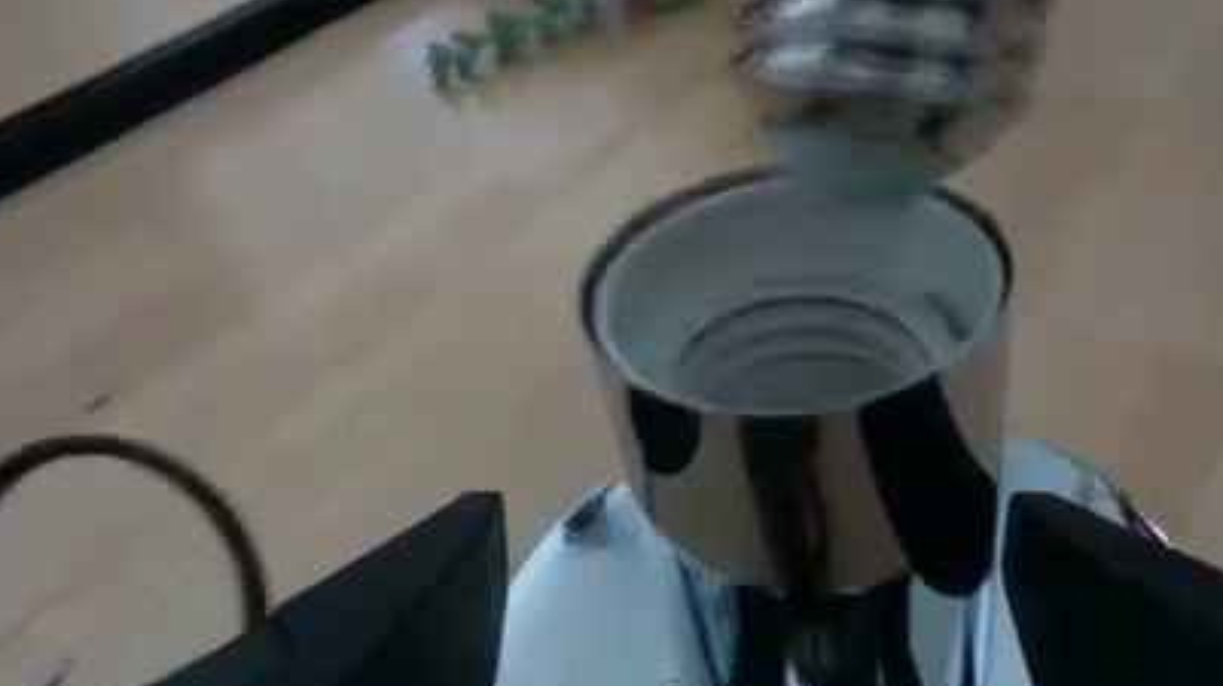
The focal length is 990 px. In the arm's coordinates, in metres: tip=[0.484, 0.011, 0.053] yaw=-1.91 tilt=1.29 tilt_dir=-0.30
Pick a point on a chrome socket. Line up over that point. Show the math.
Chrome socket: at (806, 461)
Where the gripper would land: (755, 534)
Offset right in the picture ≈ 0.005 m
Offset up in the picture ≈ -0.015 m (measured in the arm's xy plane; from this camera angle, the point appears above the landing spot)
Picture right, in the arm's axes = (cos(yaw), sin(yaw)) = (cos(-1.91), sin(-1.91)) = (-0.333, -0.943)
Picture up, in the arm's axes = (-sin(yaw), cos(yaw)) = (0.943, -0.333)
Move = offset right × picture right + offset up × picture up = 0.005 × (-0.333, -0.943) + (-0.015) × (0.943, -0.333) = (-0.016, 0.000) m
New position = tip + move = (0.484, 0.011) + (-0.016, 0.000) = (0.468, 0.011) m
Length of the move = √((-0.016)² + 0.000²) = 0.016 m
Lined up to begin with (within 0.02 m)? 0.016 < 0.02, so yes
